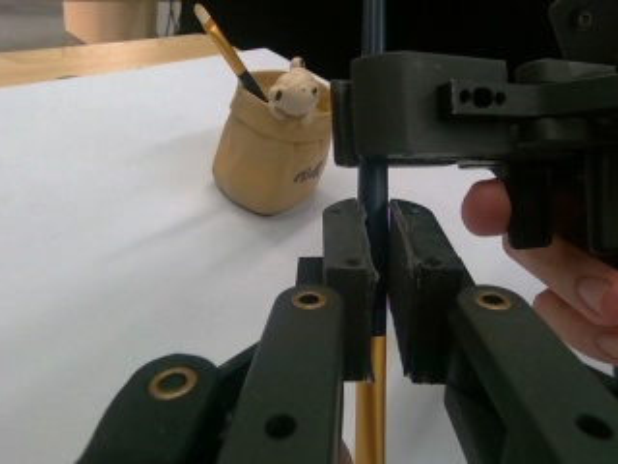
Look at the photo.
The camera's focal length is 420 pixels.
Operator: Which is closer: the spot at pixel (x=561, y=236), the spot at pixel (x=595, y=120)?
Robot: The spot at pixel (x=595, y=120)
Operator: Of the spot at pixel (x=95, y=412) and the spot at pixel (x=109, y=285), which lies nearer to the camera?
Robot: The spot at pixel (x=95, y=412)
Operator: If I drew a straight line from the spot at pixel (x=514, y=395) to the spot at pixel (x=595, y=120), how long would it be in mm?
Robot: About 82 millimetres
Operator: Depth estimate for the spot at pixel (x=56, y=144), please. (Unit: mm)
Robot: About 301 millimetres
